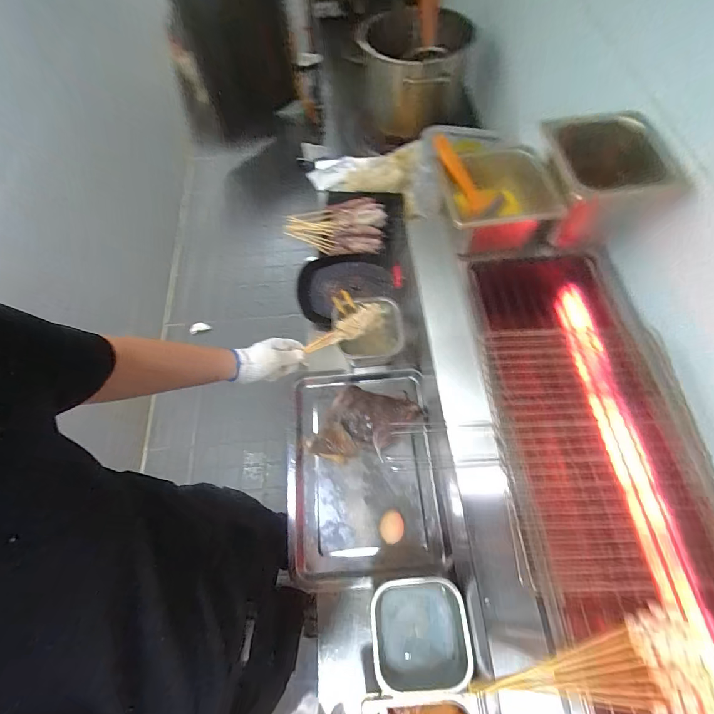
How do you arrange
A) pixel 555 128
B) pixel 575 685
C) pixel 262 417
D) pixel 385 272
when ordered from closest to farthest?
pixel 575 685
pixel 555 128
pixel 385 272
pixel 262 417

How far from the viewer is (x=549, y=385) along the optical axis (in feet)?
1.630

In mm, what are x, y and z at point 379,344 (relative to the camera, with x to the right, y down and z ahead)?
(44, -25, 706)

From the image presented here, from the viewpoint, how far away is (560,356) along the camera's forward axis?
1.680 feet

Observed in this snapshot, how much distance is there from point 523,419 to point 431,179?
2.048 ft

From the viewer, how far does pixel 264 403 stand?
1.493 m

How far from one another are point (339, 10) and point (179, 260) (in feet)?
4.328

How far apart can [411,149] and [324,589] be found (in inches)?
41.21

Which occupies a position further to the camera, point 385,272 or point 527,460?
point 385,272

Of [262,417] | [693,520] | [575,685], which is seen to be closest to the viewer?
[575,685]

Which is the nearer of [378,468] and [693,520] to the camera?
[693,520]

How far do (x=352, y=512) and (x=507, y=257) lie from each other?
52.4cm

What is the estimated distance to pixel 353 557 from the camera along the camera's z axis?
24.84 inches

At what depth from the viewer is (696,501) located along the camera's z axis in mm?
433

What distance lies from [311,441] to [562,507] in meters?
0.431

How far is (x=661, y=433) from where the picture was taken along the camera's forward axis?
0.473 meters

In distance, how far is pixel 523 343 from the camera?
52.1 cm

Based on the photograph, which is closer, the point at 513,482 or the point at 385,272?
the point at 513,482

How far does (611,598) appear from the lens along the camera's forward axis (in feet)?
1.289

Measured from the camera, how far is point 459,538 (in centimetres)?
61.9

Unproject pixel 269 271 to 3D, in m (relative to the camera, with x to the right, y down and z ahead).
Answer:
(-0.429, -0.417, 1.780)

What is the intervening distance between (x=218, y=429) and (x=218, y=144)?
180.2 centimetres

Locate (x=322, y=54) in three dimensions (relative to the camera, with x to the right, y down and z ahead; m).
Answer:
(-0.137, -1.195, 1.442)
